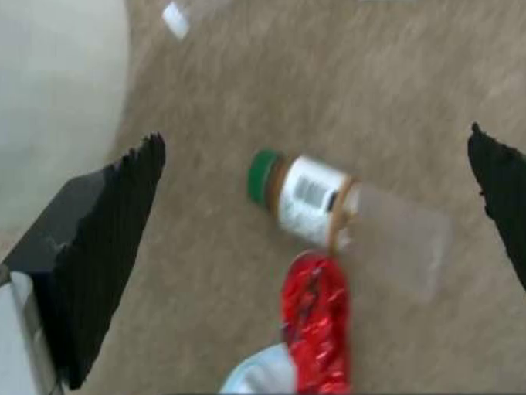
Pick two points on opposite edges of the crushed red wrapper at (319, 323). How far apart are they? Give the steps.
Physical span ≈ 4.8 cm
Edges: (284, 324), (347, 323)
Span in the image = √((347 − 284)² + (324 − 323)²) = 63 px
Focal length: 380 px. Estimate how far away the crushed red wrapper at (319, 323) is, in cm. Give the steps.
Distance = focal length × physical span ÷ span in the image = 380 × 4.8 ÷ 63 = 29.0 cm
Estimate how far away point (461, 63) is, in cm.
34.9
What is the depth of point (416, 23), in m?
0.38
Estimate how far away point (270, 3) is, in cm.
44.0
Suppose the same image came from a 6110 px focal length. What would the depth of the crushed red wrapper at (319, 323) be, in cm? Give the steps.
Distance = focal length × physical span ÷ span in the image = 6110 × 4.8 ÷ 63 = 465.5 cm
